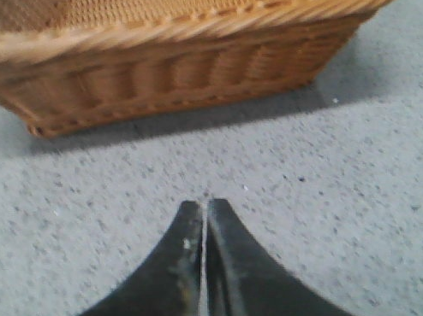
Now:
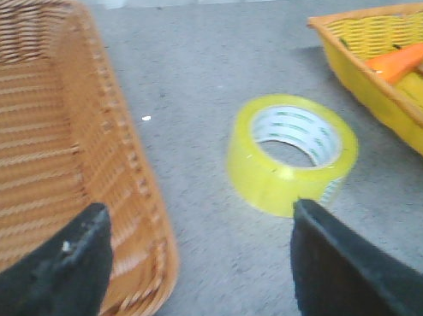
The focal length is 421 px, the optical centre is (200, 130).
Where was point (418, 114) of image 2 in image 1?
out of view
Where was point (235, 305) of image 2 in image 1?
out of view
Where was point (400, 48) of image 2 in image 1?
out of view
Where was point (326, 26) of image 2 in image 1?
out of view
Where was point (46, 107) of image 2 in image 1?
out of view
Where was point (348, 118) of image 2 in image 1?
out of view
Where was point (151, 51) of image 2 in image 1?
out of view
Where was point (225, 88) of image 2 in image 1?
out of view
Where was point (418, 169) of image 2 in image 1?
out of view
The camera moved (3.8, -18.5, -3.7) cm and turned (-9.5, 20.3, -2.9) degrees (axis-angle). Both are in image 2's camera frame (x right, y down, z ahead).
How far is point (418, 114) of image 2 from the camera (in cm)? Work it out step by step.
Same point in image 1: out of view, so can't triangulate
Estimated depth: about 39.5 cm
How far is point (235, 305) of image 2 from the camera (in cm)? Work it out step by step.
Same point in image 1: out of view, so can't triangulate
Estimated depth: about 30.5 cm
